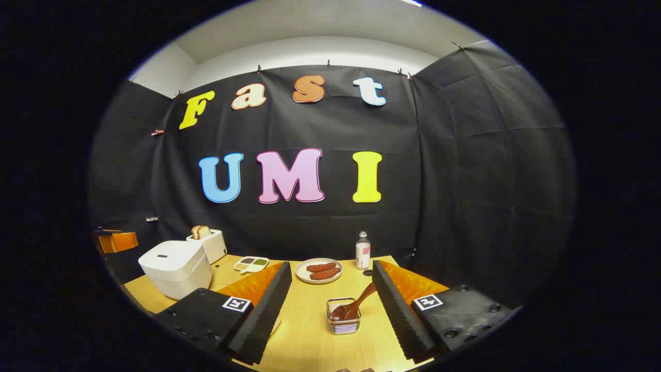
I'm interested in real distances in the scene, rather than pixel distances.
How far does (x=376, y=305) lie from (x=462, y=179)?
2.449 ft

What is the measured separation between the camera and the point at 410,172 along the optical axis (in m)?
0.941

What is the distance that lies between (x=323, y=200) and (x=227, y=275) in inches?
25.74

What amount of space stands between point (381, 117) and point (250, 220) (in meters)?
1.058

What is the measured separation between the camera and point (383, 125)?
0.925 metres

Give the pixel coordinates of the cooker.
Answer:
[175, 266]

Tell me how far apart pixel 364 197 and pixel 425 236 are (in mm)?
495

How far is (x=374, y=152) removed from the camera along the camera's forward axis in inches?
35.98

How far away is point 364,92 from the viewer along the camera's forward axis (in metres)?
0.920

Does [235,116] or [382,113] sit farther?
[382,113]

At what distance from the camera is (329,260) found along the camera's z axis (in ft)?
2.412

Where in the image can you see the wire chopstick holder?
[343, 315]

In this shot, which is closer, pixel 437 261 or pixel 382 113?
pixel 437 261

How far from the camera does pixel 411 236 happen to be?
95.2cm

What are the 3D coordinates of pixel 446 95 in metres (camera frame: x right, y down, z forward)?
(0.680, -0.638, 0.636)

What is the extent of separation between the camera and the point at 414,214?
950 mm

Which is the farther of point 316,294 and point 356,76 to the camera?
point 356,76

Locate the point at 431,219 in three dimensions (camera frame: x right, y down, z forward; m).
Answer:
(0.596, 0.191, 0.852)

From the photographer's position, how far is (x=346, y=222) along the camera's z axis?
0.894 m
